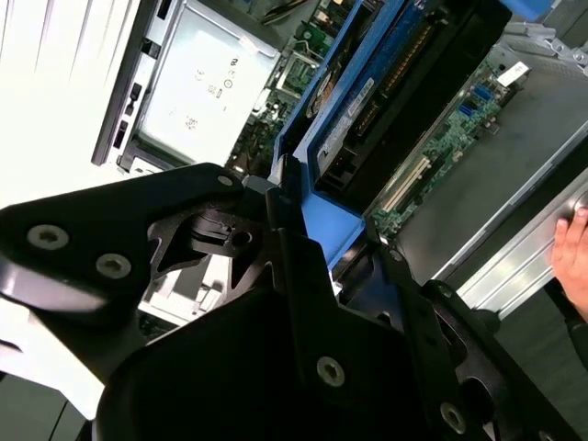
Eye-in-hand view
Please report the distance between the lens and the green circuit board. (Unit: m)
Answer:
0.439
